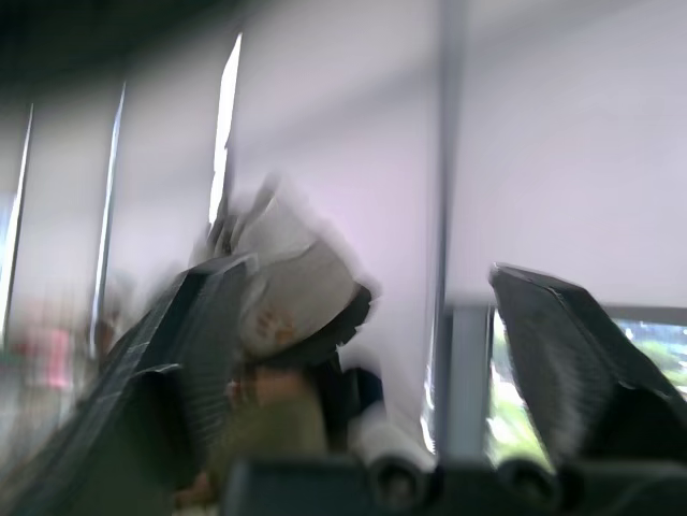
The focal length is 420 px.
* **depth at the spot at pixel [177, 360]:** 6.6 cm
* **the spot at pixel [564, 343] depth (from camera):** 7.5 cm
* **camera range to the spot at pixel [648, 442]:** 6.2 cm
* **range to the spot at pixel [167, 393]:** 6.7 cm
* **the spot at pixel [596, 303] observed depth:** 7.6 cm
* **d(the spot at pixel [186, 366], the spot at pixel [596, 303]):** 7.3 cm
